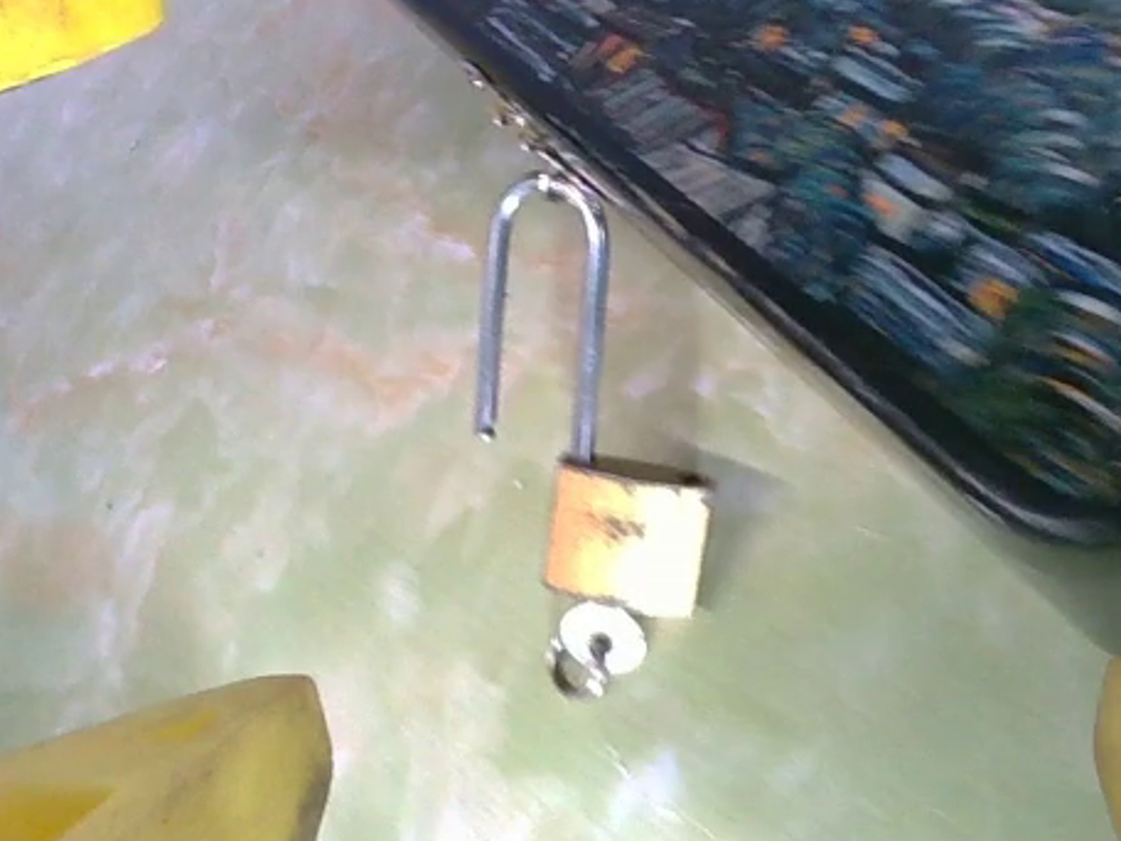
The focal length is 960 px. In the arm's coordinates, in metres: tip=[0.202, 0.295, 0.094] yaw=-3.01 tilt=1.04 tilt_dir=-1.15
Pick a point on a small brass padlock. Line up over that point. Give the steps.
Small brass padlock: pixel (628, 532)
Going straight down, the gripper lands at: (938, 788)
Error right in the image: about -0.047 m
Error up in the image: about 0.046 m
Image right, in the arm's axes = (cos(yaw), sin(yaw)) = (cos(-3.01), sin(-3.01)) = (-0.991, -0.131)
Image up, in the arm's axes = (-sin(yaw), cos(yaw)) = (0.131, -0.991)
Move = error right * image right + error up * image up = -0.047 * (-0.991, -0.131) + 0.046 * (0.131, -0.991) = (0.053, -0.039) m
Goal = tip + move = (0.202, 0.295) + (0.053, -0.039) = (0.255, 0.256) m
Distance to move = sqrt(0.053^2 + (-0.039)^2) = 0.066 m
Already lined up (within 0.02 m)? 0.066 >= 0.02, so no
